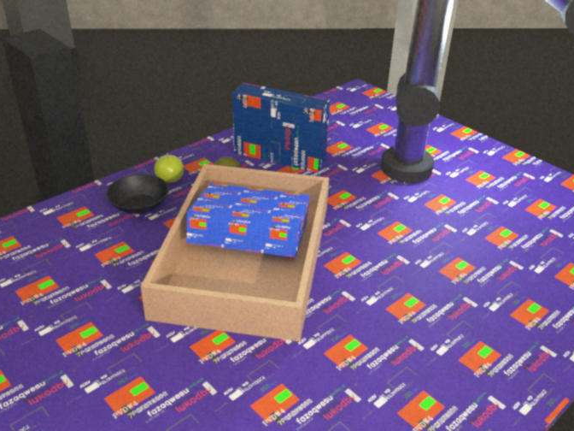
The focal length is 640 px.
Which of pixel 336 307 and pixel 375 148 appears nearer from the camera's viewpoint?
pixel 336 307

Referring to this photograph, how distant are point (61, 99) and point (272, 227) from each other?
1.722 metres

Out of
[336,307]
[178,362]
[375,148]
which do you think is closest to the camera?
[178,362]

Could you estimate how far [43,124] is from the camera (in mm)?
2551

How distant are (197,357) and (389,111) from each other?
3.135 ft

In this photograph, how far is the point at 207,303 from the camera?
1.023 meters

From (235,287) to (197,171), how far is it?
399 mm

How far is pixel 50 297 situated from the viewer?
1109mm

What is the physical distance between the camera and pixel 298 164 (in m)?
1.460

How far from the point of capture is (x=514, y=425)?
920mm

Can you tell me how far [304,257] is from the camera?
120.6cm

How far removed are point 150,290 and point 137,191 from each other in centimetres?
38.7

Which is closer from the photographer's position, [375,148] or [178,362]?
[178,362]

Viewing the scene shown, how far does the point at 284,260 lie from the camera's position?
1199 mm

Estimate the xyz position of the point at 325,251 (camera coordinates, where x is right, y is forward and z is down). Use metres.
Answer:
(0.074, 1.227, 0.069)

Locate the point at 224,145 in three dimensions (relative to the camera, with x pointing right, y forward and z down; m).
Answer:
(-0.150, 1.540, -0.167)

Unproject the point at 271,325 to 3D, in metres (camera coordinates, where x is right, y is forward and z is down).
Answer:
(-0.025, 1.029, 0.176)

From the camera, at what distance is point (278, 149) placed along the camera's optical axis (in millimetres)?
1458

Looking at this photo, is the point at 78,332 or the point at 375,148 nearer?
the point at 78,332

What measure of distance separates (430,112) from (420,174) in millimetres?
149

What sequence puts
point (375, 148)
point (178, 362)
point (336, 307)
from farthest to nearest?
point (375, 148)
point (336, 307)
point (178, 362)

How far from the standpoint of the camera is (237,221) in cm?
112.5

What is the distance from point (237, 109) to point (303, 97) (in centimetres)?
15.1
